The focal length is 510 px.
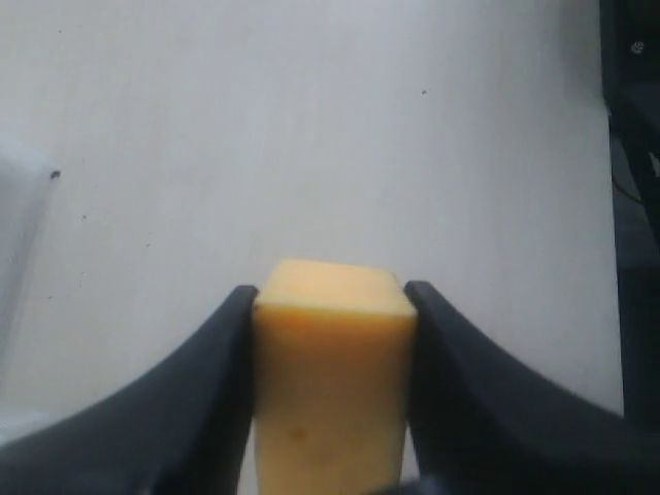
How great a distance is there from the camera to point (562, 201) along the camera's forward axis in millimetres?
388

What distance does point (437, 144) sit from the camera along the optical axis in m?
0.415

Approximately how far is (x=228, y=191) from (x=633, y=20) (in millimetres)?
357

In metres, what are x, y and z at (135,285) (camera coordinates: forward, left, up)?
(0.407, 0.154, -0.048)

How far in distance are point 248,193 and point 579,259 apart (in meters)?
0.259

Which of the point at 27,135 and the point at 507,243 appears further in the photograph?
the point at 27,135

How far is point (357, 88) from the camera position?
440 mm

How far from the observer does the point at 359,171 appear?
41.6 cm

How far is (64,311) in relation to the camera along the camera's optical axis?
1.338 ft

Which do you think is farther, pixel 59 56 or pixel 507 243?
pixel 59 56

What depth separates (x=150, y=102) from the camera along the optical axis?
0.461 m

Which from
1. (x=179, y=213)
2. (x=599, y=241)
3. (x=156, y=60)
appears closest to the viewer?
(x=599, y=241)

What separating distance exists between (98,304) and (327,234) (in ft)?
0.624

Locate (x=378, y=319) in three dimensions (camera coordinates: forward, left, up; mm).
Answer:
(107, -11, -20)

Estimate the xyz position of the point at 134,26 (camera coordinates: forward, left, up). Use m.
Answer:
(0.491, 0.185, 0.190)

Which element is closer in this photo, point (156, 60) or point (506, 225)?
point (506, 225)

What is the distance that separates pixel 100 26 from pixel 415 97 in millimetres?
312

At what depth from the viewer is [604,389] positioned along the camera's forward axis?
1.131 ft

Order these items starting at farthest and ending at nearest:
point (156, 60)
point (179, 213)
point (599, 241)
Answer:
point (156, 60) → point (179, 213) → point (599, 241)

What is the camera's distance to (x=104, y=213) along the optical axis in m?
0.430

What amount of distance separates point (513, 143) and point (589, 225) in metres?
0.084

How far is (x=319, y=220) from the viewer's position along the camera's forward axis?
0.406m

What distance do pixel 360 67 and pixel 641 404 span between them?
331 mm
